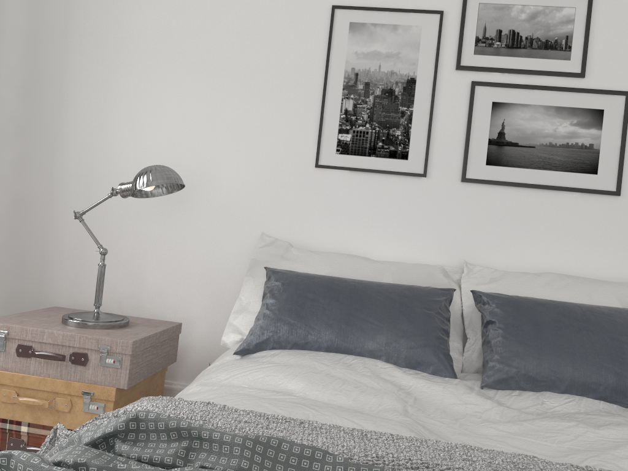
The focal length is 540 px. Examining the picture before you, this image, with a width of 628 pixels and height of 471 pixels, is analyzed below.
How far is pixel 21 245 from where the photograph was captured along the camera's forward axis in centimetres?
290

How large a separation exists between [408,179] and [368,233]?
328 millimetres

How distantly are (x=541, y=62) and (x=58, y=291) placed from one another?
8.81ft

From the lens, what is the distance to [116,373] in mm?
2069

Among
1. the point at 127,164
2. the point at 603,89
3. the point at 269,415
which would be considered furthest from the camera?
the point at 127,164

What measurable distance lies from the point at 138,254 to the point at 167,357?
64 centimetres

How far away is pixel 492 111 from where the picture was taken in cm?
260

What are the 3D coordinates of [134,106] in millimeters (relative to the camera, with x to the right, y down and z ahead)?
(-935, -673, 2834)

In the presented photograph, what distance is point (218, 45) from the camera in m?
2.78

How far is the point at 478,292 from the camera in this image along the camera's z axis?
7.36 ft

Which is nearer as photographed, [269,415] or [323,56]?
[269,415]

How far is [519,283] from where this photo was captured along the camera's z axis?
2314mm

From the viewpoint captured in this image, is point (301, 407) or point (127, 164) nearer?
point (301, 407)

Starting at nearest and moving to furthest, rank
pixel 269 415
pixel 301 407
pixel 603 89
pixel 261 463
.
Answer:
pixel 261 463 < pixel 269 415 < pixel 301 407 < pixel 603 89

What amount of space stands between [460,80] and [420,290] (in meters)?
1.10

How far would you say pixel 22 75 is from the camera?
2.92 metres

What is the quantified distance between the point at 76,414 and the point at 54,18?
207 centimetres

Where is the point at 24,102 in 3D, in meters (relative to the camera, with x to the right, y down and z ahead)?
(-1.55, -0.71, 2.91)

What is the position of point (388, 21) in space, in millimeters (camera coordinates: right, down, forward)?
(366, -1049, 2669)

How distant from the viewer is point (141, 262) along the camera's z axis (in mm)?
2812

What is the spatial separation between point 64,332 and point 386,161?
5.28 feet

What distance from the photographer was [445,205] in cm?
262

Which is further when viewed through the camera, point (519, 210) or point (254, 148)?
point (254, 148)
